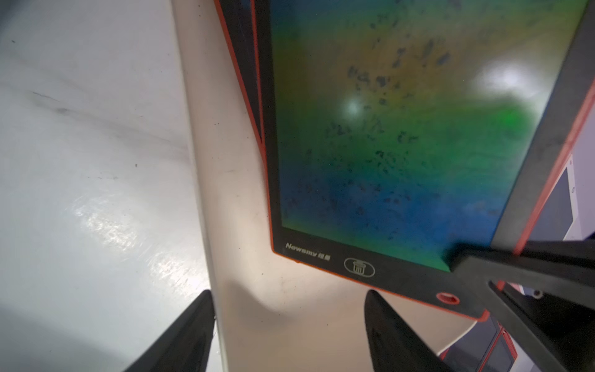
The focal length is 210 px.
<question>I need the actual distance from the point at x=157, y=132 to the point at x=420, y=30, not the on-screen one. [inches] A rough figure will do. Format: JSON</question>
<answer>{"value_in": 6}</answer>
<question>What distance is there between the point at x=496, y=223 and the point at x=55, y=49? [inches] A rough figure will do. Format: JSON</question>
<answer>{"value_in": 10}</answer>
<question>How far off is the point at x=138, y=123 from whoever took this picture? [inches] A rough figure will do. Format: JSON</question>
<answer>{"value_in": 5}</answer>
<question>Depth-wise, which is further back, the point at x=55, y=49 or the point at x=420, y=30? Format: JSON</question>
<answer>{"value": "point at x=55, y=49"}</answer>
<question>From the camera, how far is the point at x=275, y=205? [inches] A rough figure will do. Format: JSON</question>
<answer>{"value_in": 6}</answer>
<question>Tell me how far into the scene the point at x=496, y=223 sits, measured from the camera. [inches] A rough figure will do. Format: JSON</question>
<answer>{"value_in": 4}</answer>
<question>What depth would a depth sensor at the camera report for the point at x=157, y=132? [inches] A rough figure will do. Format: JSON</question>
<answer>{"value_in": 5}</answer>
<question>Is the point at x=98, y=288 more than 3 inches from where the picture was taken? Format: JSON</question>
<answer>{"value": true}</answer>
